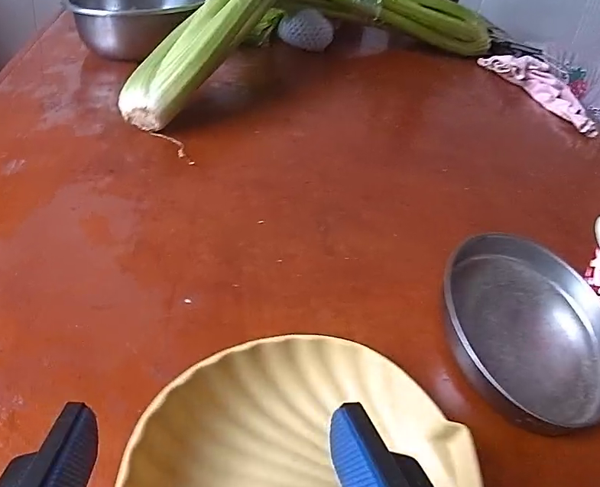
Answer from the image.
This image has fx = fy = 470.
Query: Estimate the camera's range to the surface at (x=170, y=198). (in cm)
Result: Roughly 29.1 cm.
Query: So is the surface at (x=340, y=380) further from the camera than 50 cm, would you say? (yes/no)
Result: No.
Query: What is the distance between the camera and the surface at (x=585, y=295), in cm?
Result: Approximately 28.2 cm.
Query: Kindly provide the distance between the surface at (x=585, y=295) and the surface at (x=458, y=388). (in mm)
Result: It comes to 133 mm.
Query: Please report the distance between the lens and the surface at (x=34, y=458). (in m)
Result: 0.076 m, roughly.
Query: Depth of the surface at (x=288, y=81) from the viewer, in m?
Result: Somewhere near 0.451 m.
